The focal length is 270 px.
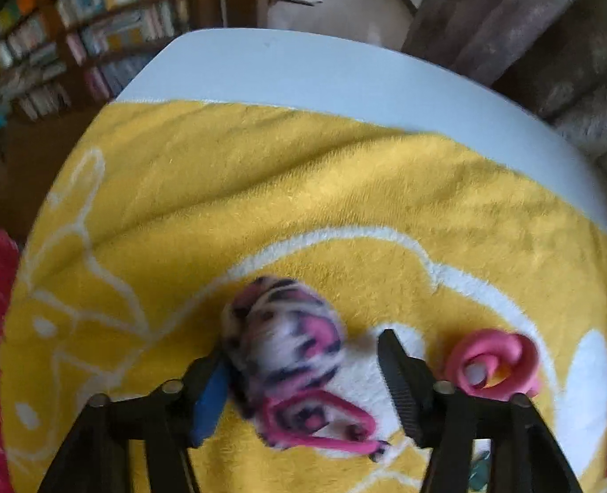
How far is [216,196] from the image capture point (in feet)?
0.48

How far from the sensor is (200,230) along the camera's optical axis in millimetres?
132

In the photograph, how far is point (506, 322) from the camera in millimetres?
134

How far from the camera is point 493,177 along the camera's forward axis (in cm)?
18.0

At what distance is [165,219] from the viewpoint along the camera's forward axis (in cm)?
13.0

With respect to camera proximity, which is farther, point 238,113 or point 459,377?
point 238,113

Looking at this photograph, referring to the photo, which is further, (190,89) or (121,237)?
(190,89)

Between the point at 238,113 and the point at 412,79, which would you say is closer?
the point at 238,113

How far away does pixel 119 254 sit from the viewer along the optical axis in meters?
0.12

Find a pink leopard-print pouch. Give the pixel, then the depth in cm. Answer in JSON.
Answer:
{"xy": [283, 345], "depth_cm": 8.3}

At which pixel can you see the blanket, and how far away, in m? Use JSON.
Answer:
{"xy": [305, 199], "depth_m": 0.145}

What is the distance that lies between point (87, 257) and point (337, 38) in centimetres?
33.2

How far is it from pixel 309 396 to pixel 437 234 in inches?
4.68

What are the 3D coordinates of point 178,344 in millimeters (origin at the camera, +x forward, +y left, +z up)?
(115, 60, -46)

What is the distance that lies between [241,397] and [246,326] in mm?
32

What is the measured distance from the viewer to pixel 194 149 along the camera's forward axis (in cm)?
16.1

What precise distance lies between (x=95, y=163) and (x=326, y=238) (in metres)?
0.18

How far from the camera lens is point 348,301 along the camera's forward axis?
0.13 m

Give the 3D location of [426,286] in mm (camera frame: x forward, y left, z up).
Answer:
(138, -68, -21)
